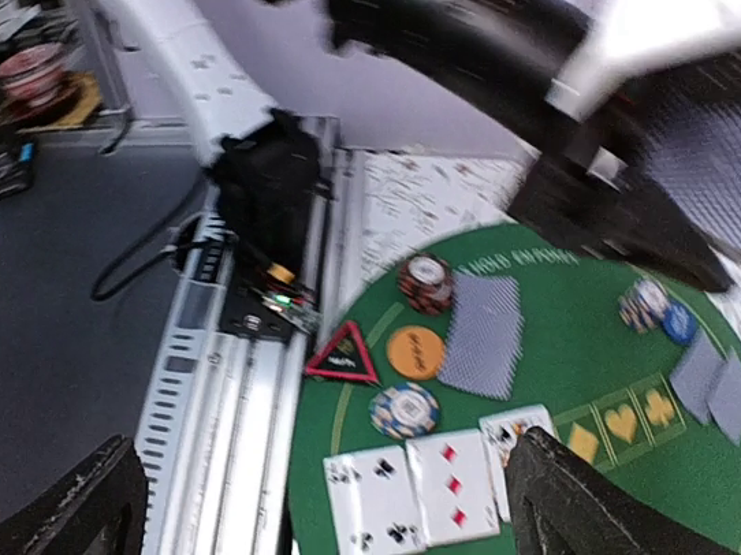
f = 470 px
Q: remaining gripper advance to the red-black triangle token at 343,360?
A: 9.0 inches.
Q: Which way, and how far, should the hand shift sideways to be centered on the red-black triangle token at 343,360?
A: Right by 0.7 inches.
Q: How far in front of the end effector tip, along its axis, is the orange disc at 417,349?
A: 9.3 inches.
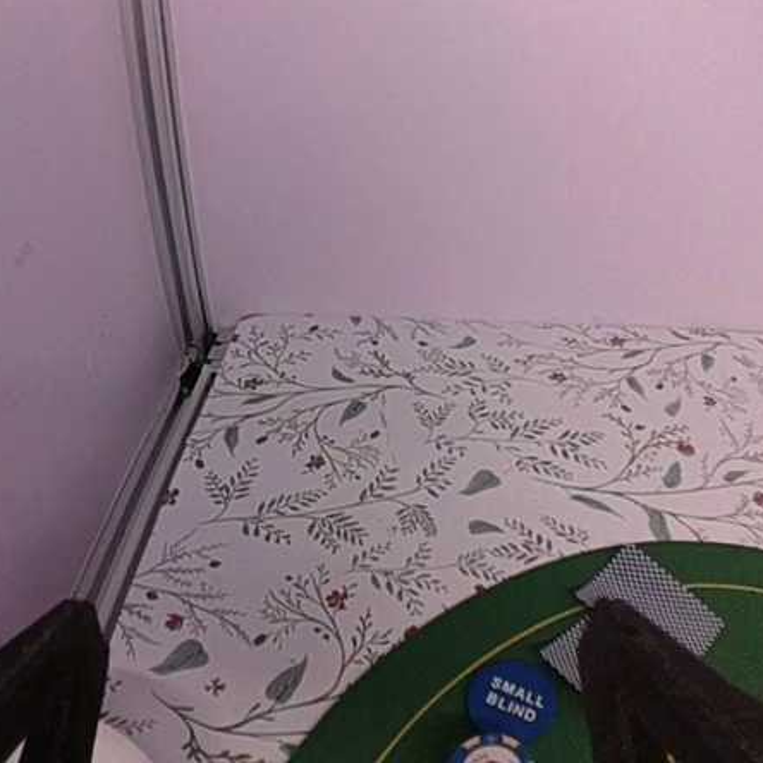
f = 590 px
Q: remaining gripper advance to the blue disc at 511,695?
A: 3.6 inches.
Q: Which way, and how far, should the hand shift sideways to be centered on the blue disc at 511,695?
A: Right by 3.4 inches.
